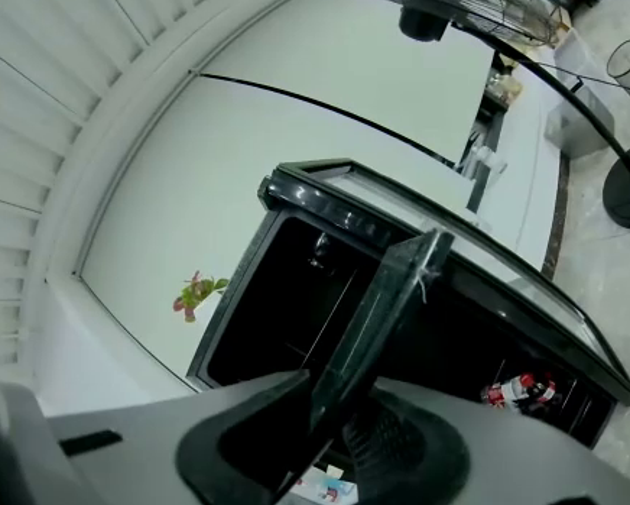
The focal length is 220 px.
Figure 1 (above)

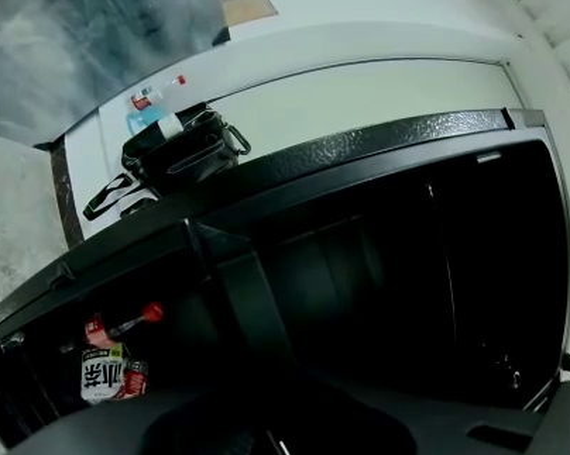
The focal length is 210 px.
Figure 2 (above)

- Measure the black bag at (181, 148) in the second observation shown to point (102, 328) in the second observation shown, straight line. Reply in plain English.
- Around 0.493 m, point to point.
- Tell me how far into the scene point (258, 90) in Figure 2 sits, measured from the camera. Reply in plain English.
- It's 0.850 m away.
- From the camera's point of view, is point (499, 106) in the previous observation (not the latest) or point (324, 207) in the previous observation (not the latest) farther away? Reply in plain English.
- Point (499, 106) in the previous observation (not the latest) is the farther one.
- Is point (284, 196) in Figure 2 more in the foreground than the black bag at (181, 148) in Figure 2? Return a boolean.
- true
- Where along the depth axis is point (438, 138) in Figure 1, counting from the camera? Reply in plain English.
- Its depth is about 1.049 m.
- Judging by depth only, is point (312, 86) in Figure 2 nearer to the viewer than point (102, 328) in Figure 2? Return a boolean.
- false
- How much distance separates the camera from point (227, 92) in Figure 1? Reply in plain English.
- 1.254 m or so.
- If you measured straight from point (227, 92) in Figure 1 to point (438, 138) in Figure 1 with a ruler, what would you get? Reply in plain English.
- They're about 1.358 m apart.
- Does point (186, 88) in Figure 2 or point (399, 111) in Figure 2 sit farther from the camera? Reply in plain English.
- Point (399, 111) in Figure 2 is further.
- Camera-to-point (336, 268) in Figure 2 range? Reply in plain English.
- Close to 0.435 m.
